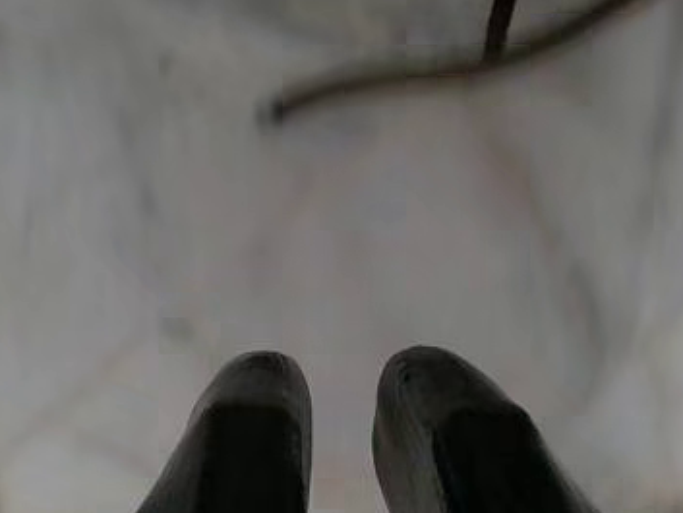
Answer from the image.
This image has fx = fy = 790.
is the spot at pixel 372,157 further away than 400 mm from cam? Yep.
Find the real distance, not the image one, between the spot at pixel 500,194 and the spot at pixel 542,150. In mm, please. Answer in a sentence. They're about 68 mm apart.
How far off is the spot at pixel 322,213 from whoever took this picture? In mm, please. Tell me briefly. 801 mm from the camera.
